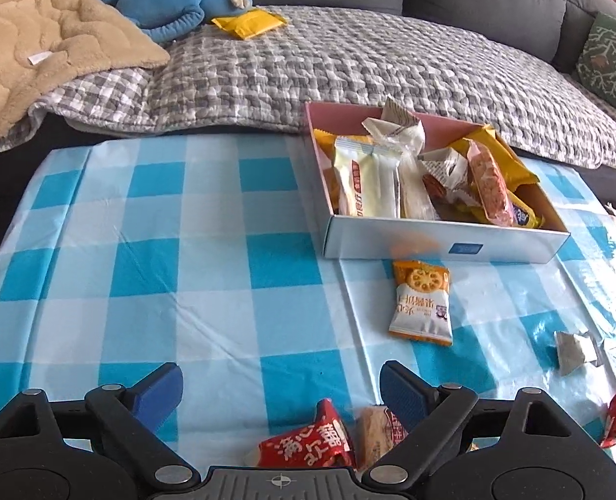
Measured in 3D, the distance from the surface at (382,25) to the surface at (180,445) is 80 cm.
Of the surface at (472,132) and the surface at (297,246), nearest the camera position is the surface at (297,246).
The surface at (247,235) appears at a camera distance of 31 cm.
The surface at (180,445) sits 19 cm from the camera.
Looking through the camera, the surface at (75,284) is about 25 cm away.
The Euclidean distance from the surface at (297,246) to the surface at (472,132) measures 29 cm.
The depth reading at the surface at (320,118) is 40 cm.
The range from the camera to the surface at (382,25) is 67 cm.
